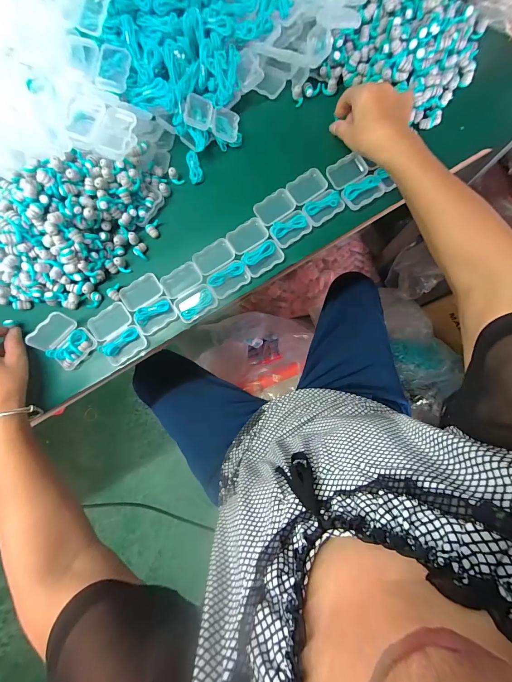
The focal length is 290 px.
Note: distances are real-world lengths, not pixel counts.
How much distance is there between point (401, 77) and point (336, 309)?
0.37 m

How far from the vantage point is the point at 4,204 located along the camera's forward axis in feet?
1.16

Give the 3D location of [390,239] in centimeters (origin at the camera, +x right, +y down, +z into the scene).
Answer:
(46.8, -35.4, 100.6)

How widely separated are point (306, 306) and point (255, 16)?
742 mm

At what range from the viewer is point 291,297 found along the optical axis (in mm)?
1034

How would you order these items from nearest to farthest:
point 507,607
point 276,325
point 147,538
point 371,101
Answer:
point 507,607, point 371,101, point 276,325, point 147,538

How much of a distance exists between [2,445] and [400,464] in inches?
16.55

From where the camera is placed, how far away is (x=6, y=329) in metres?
0.39

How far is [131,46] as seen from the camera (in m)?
0.38

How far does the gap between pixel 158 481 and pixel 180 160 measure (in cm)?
107.1

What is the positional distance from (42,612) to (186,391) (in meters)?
0.37

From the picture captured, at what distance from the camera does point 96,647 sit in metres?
0.22

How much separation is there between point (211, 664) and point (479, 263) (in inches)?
16.11

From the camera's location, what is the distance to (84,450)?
1142mm

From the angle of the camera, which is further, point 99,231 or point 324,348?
point 324,348

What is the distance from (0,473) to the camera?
0.32m

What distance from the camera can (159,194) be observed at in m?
0.42

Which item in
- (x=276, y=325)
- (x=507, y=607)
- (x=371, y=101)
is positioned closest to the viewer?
(x=507, y=607)

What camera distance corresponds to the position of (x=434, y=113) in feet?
1.39

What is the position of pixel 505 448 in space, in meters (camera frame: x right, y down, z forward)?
(0.184, 0.079, 0.213)

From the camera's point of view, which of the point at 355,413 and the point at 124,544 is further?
the point at 124,544

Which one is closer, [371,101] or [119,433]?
[371,101]

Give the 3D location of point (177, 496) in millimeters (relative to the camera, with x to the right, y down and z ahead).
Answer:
(-294, 585, 1084)
